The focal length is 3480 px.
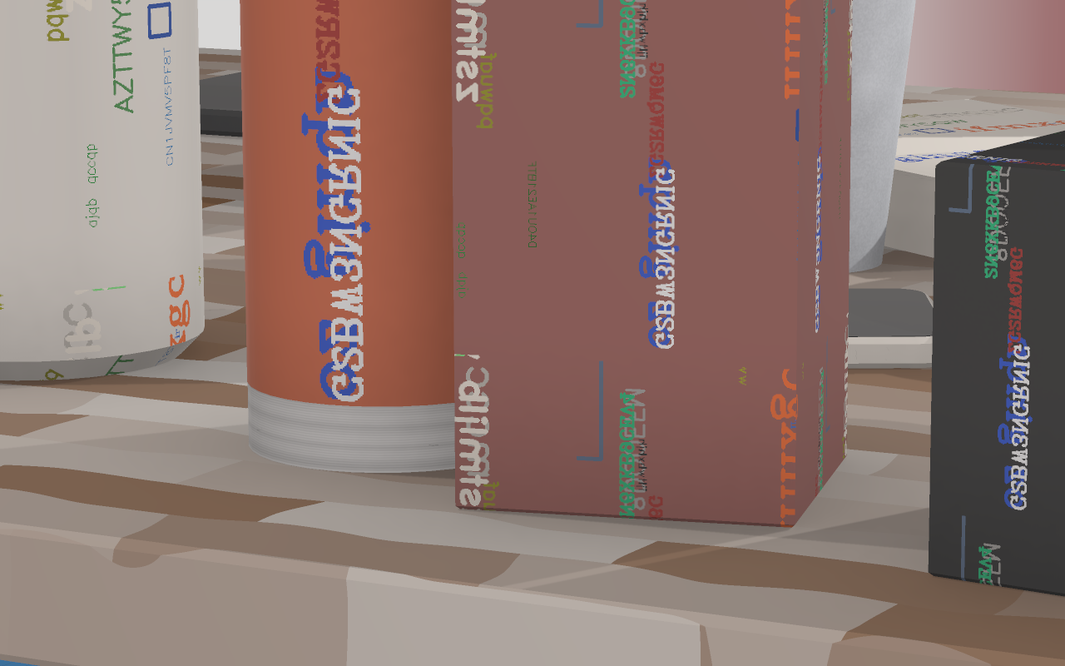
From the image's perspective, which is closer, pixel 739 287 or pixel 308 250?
pixel 739 287

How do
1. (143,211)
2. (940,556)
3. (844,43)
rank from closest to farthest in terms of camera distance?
(940,556)
(844,43)
(143,211)

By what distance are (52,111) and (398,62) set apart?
0.135 metres

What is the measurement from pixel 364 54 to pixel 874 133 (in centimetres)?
29.7

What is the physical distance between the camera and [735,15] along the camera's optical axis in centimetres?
70.4

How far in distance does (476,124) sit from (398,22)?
0.044 m

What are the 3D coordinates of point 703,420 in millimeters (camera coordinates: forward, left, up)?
(721, -35, -18)

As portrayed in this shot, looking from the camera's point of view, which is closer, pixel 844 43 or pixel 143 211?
pixel 844 43

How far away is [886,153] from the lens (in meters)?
1.026

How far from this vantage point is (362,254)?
0.763 meters

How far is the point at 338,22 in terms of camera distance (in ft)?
2.476

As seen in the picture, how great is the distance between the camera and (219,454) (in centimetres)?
79.2

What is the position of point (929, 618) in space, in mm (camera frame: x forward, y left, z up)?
(652, -74, -53)

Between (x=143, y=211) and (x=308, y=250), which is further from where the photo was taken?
(x=143, y=211)

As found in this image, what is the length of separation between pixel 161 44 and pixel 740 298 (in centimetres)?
21.8

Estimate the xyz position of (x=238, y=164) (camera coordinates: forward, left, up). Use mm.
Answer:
(1259, 106, 61)

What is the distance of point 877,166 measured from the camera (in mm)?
1023

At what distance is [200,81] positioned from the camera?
142.9 centimetres

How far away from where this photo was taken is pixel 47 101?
856mm

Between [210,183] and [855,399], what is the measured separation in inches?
16.37

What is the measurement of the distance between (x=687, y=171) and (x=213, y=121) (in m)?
0.644

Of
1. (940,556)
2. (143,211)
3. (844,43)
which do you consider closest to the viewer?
(940,556)

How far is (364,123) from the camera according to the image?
0.758 m
